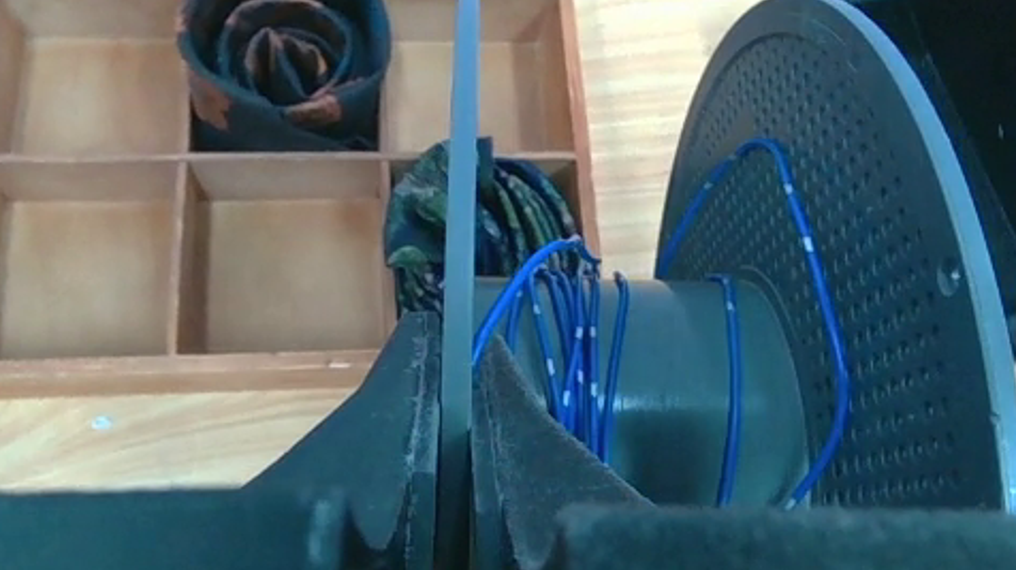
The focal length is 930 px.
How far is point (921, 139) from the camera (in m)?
0.123
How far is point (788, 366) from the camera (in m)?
0.159
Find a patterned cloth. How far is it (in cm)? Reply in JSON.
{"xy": [278, 20], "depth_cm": 40.3}
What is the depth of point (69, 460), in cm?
37.9
